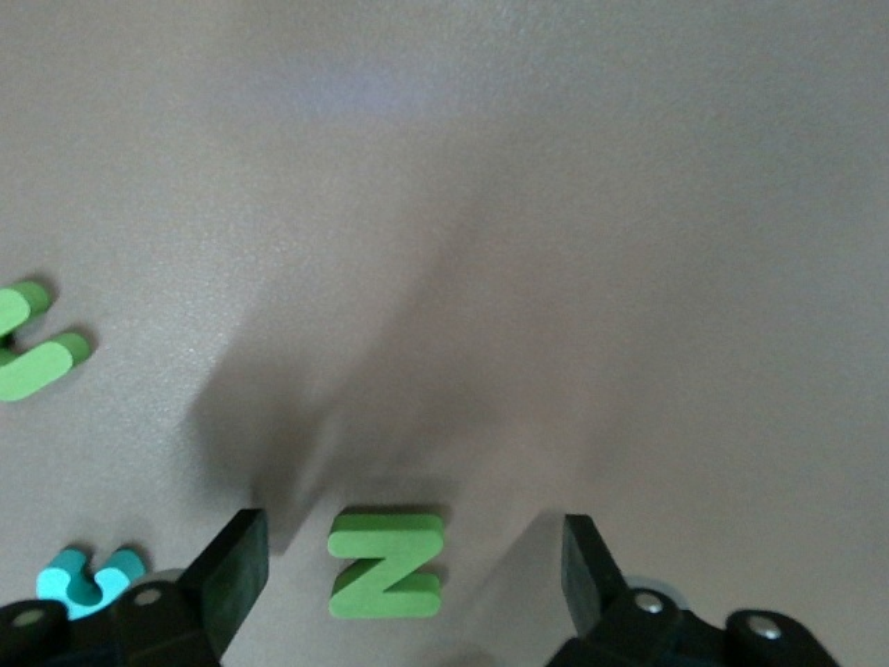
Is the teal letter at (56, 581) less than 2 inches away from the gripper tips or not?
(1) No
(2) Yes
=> (1) No
